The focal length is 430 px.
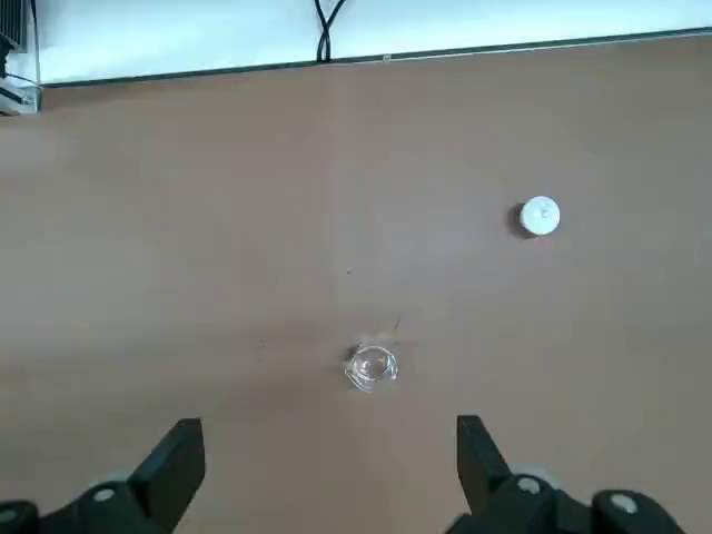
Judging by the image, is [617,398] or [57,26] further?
[57,26]

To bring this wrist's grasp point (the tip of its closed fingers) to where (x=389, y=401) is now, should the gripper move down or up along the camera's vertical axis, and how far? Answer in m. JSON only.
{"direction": "down", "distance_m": 0.131}

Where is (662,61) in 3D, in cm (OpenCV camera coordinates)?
(43.4, -29.5, 60.9)

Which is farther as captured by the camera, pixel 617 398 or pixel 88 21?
pixel 88 21

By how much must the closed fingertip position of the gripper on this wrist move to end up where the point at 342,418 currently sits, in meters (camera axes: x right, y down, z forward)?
(-0.013, 0.156, 0.449)

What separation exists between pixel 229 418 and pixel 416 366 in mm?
274

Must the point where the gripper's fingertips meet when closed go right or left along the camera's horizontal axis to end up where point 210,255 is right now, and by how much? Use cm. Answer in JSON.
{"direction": "left", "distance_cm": 20.1}

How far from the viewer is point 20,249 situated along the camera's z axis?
2.030 feet

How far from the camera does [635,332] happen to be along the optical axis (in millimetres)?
599

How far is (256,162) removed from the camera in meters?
0.617

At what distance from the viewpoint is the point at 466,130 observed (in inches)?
24.12

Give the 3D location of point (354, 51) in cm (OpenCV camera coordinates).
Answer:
(-0.4, -31.4, 62.0)

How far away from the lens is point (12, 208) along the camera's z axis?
24.43 inches

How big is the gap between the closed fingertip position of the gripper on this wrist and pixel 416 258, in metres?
0.468

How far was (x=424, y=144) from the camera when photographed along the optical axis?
61.3cm

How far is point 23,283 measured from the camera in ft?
2.025

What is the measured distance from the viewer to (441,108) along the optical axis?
614 mm

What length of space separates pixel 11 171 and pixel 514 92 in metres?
0.736

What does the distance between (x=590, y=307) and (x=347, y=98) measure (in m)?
0.454

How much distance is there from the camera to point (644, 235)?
1.978ft

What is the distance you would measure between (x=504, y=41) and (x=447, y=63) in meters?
0.088

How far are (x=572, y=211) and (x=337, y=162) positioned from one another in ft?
1.115

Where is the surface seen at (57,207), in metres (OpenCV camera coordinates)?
(-0.435, -0.089, 0.620)

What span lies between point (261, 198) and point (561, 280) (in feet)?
1.441
